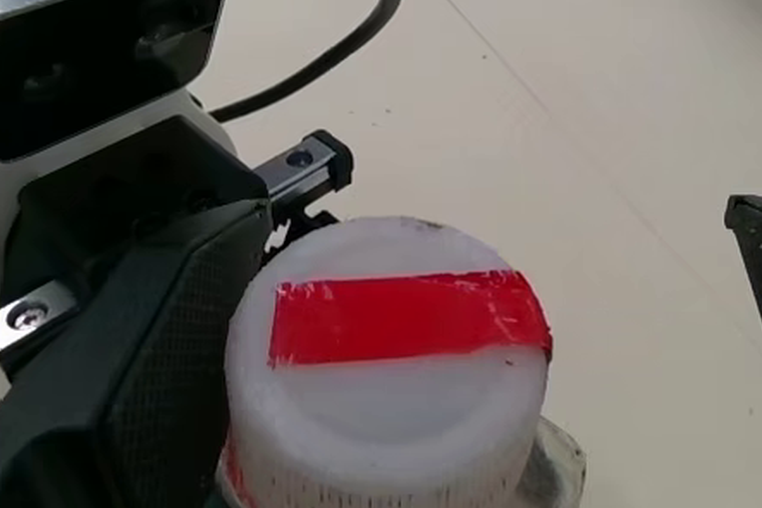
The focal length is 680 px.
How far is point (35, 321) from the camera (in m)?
0.12
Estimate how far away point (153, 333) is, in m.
0.06
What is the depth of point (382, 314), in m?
0.09
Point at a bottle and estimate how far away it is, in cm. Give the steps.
Position in the image: (391, 448)
Edges: (229, 394), (542, 394)
Span in the image = 542 − 229 = 313 px
True span ≈ 3.7 cm
Depth = focal length × true span ÷ span in the image = 680 × 3.7 ÷ 313 = 8.0 cm
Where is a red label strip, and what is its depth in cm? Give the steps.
Position in the image: (329, 321)
Edges: (274, 324), (540, 311)
Span in the image = √((540 − 274)² + (324 − 311)²) = 266 px
True span ≈ 3.4 cm
Depth = focal length × true span ÷ span in the image = 680 × 3.4 ÷ 266 = 8.7 cm
